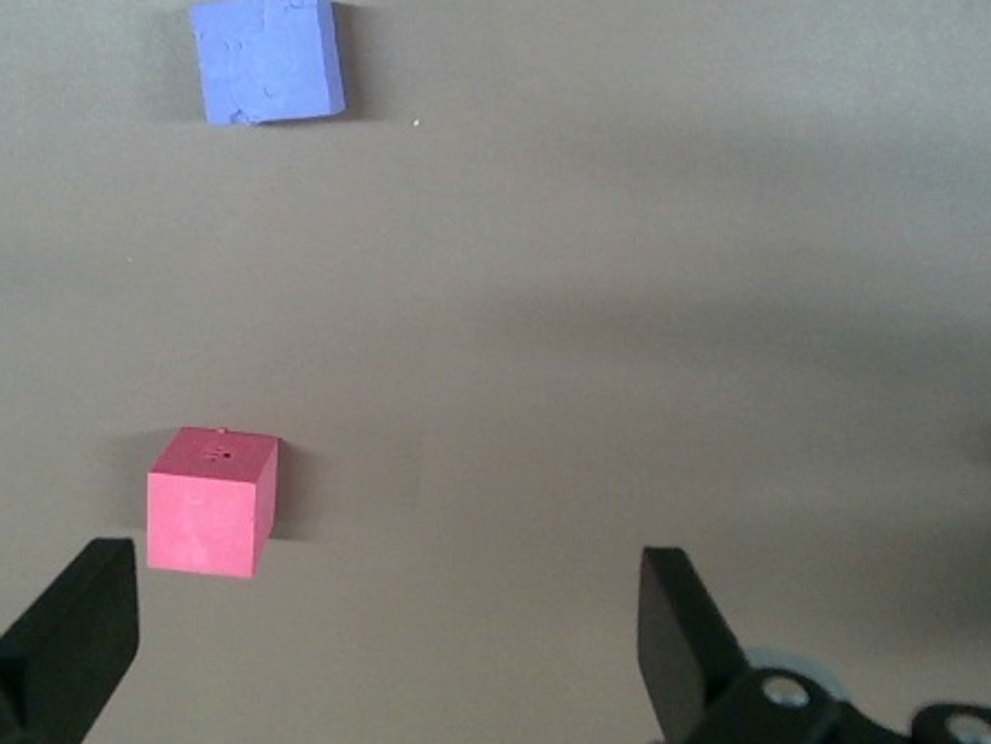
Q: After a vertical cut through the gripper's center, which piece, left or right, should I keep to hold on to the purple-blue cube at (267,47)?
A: Left.
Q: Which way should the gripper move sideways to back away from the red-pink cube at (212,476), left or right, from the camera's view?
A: Right.
